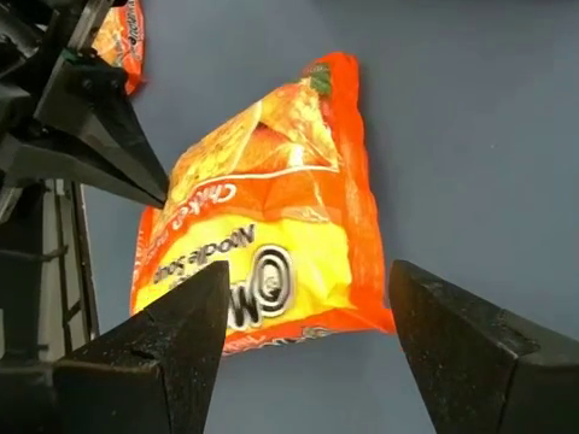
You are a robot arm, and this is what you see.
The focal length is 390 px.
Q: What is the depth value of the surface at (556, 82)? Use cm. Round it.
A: 13 centimeters
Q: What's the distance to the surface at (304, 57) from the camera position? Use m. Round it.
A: 0.20 meters
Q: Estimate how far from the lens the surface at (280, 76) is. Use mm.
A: 208 millimeters
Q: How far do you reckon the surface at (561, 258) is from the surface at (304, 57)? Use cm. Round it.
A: 15 centimeters
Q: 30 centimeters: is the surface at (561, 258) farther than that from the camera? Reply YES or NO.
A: NO
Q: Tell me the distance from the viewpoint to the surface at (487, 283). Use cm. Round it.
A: 12 centimeters
